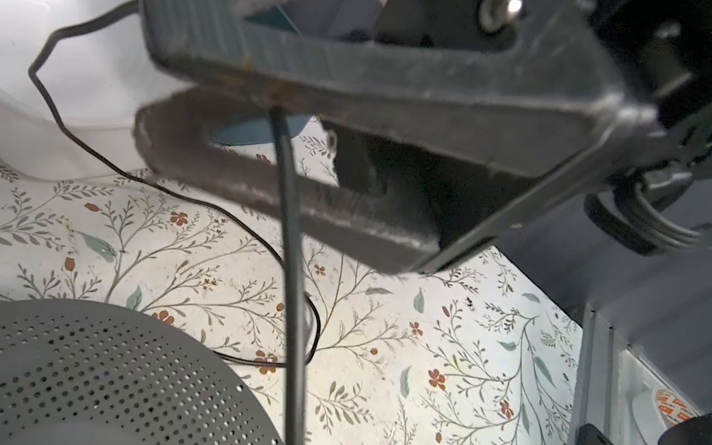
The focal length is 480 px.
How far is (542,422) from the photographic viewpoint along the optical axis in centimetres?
46.2

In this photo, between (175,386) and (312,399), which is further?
(312,399)

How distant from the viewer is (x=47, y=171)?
0.303m

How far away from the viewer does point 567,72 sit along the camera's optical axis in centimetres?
9.1

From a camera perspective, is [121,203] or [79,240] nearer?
[79,240]

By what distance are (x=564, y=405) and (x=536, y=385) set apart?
0.120ft

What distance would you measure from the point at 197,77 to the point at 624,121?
75 millimetres

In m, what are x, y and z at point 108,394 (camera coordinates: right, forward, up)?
(-0.107, 0.190, -0.070)

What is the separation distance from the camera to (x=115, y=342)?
206 millimetres

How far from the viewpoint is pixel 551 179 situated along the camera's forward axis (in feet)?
0.333

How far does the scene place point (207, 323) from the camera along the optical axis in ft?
1.045

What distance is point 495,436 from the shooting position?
16.31 inches

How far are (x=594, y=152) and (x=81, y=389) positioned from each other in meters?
0.198

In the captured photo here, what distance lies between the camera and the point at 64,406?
0.581 ft

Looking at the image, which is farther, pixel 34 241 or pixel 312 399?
pixel 312 399

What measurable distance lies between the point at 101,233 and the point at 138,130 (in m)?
0.249

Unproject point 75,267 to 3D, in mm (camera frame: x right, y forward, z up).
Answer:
(-181, 287, -27)
